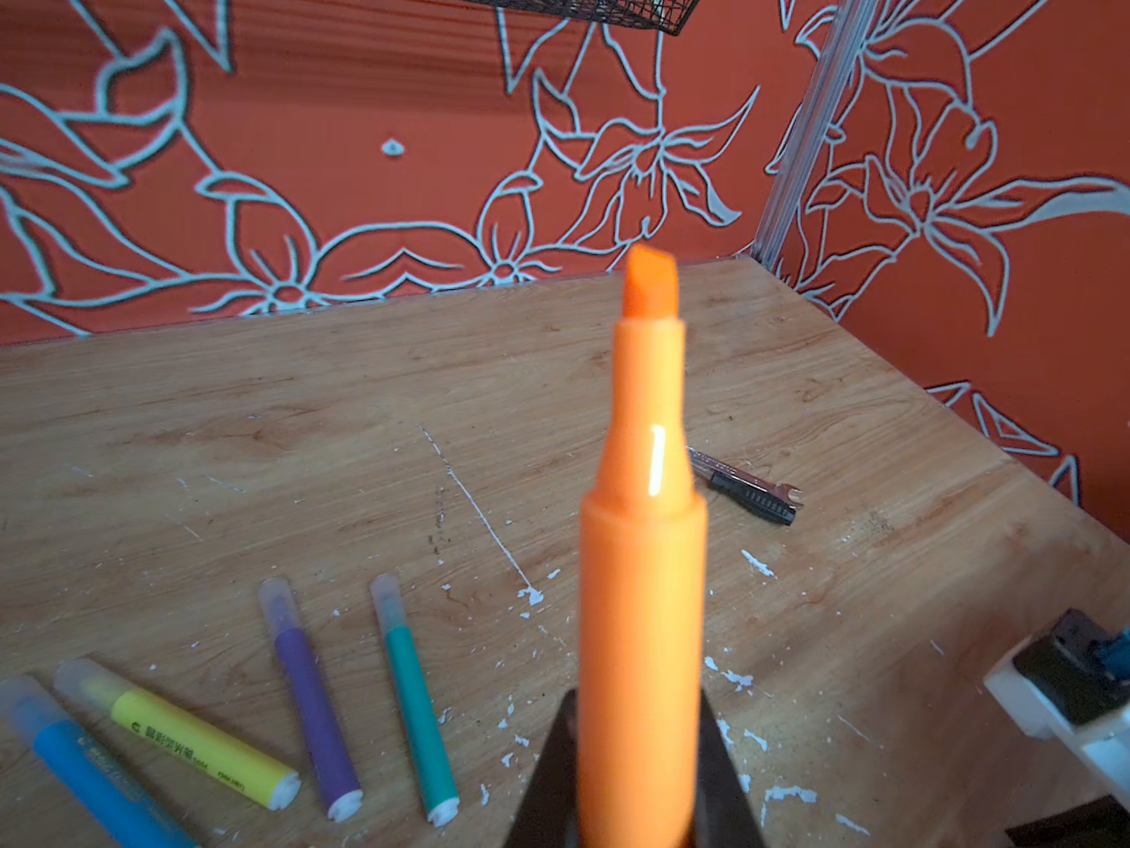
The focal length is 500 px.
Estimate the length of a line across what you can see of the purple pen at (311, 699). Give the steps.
Physical size ≈ 13.6 cm
Endpoints: (272, 578), (349, 817)
Size in the image = √((349 - 272)² + (817 - 578)²) = 251 px
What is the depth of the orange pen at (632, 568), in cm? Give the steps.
Physical size ≈ 1.4 cm
Endpoints: (580, 568), (704, 570)
Size in the image = √((704 - 580)² + (570 - 568)²) = 124 px
Distance = focal length × physical size / size in the image = 500 × 1.4 / 124 = 5.6 cm
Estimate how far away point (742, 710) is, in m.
0.31
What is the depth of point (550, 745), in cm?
7.9
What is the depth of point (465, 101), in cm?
49.6
